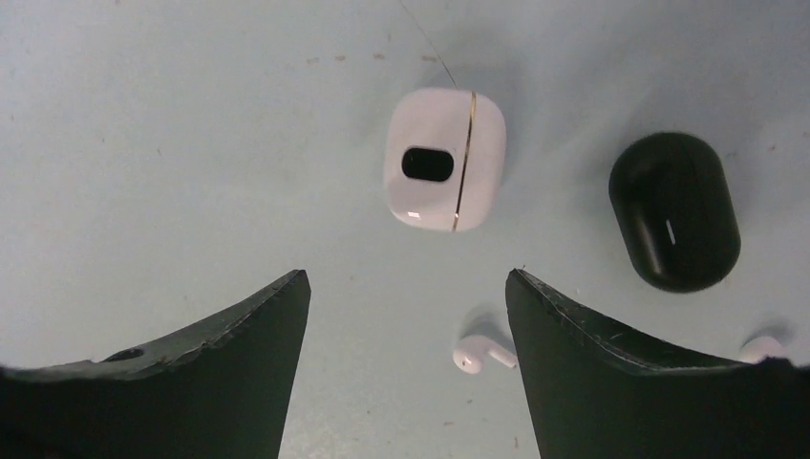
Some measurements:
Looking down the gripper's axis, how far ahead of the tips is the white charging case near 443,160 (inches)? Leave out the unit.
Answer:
1.3
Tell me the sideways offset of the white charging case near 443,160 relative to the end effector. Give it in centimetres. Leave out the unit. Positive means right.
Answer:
+1.3
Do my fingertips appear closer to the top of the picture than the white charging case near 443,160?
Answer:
no
